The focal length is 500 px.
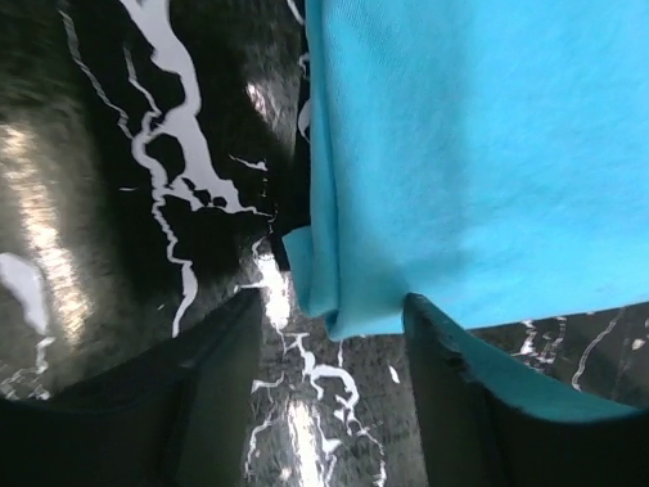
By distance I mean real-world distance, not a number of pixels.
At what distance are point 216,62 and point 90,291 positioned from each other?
75 mm

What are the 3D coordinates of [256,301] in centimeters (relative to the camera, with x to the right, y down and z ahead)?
(-1.8, 1.5, 13.5)

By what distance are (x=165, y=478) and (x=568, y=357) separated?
0.726 ft

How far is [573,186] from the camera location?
15.0 centimetres

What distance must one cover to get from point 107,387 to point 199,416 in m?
0.02

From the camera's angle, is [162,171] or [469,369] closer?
[469,369]

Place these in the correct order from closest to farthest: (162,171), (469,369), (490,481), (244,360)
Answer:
1. (490,481)
2. (469,369)
3. (244,360)
4. (162,171)

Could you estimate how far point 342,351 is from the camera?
0.19 metres

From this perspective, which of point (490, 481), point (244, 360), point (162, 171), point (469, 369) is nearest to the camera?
point (490, 481)

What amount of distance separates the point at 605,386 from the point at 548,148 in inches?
6.86

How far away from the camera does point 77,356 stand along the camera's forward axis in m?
0.15

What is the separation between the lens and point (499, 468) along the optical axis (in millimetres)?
63

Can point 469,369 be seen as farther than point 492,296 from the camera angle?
No

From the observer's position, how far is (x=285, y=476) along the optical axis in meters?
0.20

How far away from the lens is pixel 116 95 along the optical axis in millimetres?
130

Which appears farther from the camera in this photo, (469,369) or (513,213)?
(513,213)

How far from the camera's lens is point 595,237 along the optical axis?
156mm

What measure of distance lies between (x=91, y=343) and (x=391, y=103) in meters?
0.11

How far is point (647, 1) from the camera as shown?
137mm

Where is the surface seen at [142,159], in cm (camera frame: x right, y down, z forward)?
(-5.0, -2.3, 13.9)

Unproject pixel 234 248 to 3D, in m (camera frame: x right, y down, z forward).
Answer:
(-0.028, 0.002, 0.158)

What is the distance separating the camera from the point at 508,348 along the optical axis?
22.0cm

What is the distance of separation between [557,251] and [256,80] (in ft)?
0.34
